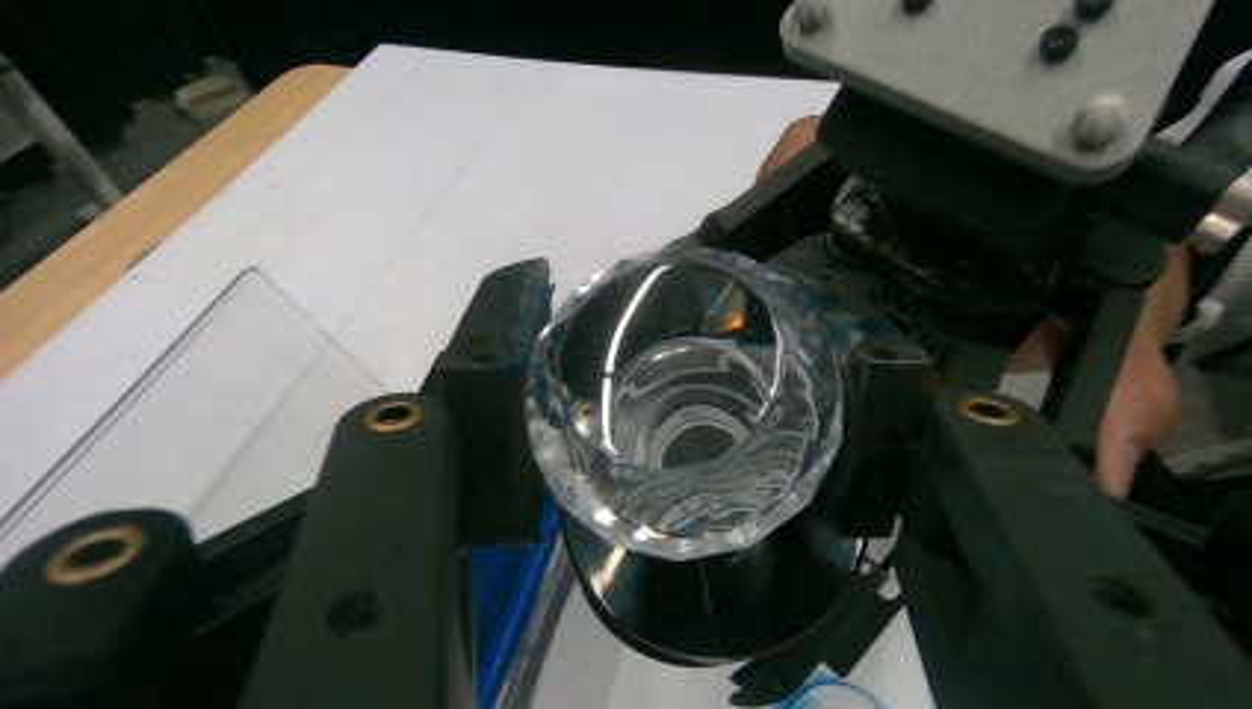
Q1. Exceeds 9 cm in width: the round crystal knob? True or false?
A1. False.

